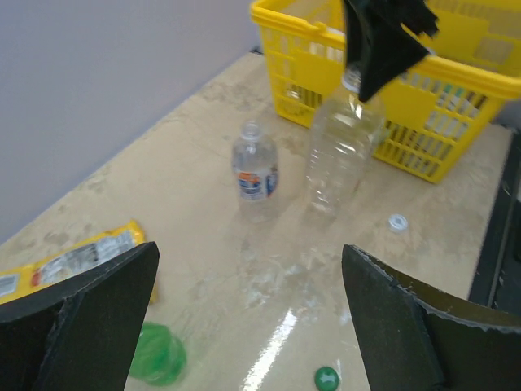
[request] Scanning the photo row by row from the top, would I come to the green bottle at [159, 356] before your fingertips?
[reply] no
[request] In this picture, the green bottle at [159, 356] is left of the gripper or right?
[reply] left
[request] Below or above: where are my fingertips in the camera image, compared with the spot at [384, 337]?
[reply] above
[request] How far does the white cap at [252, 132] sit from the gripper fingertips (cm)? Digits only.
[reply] 30.4
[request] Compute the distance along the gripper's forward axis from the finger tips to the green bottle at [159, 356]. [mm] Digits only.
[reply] 20
